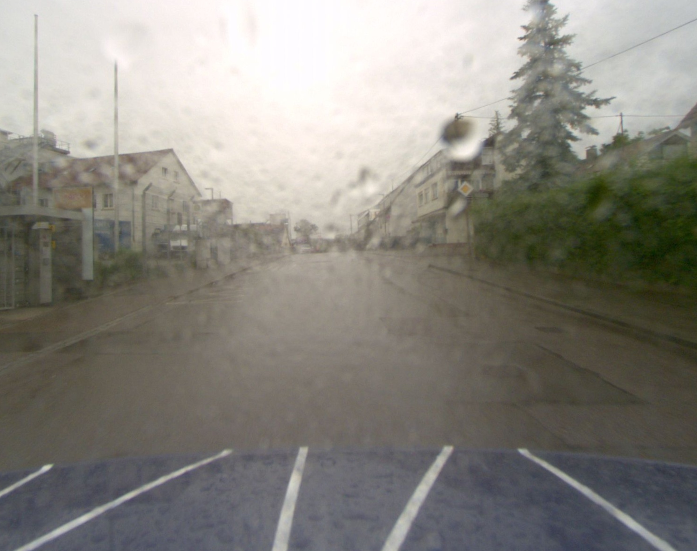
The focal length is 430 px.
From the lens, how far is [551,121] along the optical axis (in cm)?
1583

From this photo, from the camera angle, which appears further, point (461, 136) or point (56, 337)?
point (461, 136)

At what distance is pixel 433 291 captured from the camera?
1205 centimetres

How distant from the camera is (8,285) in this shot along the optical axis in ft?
32.8

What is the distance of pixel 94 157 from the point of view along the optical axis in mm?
42512

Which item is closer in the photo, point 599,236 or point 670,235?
point 670,235

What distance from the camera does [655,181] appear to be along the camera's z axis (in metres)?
8.59

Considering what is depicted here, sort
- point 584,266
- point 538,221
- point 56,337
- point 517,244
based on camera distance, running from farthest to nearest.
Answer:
point 517,244, point 538,221, point 584,266, point 56,337

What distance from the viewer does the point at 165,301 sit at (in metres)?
10.9

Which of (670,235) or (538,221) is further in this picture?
(538,221)

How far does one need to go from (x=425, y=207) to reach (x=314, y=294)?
33.6 metres

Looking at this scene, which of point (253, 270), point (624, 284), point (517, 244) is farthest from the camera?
point (253, 270)

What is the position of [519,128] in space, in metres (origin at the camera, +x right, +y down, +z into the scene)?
(6.53, -5.79, 16.95)

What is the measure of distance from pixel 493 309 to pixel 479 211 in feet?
33.2

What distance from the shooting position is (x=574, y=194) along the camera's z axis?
11.4 meters

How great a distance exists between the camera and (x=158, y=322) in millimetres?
8507

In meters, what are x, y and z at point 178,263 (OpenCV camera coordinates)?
(-7.53, -0.54, 18.07)

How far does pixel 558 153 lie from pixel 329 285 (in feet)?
32.8

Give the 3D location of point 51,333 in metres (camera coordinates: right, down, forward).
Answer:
(-5.81, 1.14, 7.88)

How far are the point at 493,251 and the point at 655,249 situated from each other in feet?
27.4

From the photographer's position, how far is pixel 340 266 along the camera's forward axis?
21.7 meters

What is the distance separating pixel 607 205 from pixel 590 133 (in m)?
8.63

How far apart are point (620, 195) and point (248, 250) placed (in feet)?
93.7
